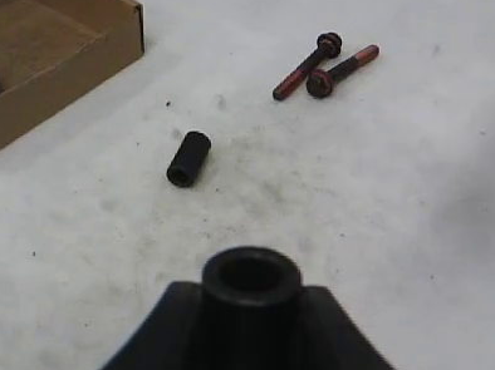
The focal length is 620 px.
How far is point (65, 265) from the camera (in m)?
0.33
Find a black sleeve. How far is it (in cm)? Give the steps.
Pixel: (246, 361)
Edges: (201, 347), (293, 349)
Size in pixels = √((293 - 201)² + (349 - 347)²) = 92 px
Actual size ≈ 1.6 cm
Distance from the camera = focal length · actual size / size in pixels = 620 · 1.6 / 92 = 10.8 cm
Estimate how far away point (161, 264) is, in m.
0.33
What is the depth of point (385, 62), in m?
0.46
